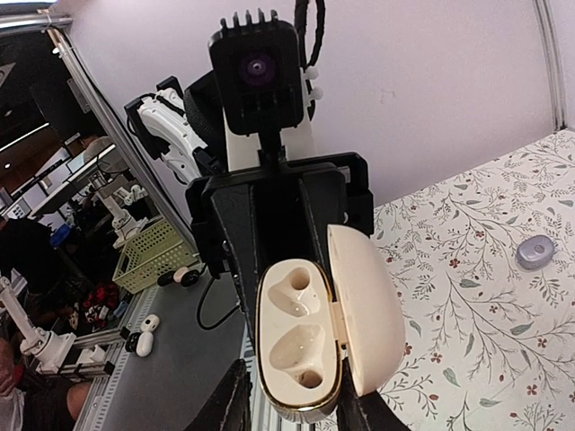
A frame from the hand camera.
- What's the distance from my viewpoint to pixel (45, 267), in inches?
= 83.9
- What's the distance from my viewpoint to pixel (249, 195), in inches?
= 5.5
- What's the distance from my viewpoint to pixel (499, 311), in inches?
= 12.9
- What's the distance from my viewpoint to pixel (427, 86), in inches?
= 22.3
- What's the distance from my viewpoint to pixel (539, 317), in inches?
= 11.2
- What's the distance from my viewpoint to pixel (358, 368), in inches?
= 2.5
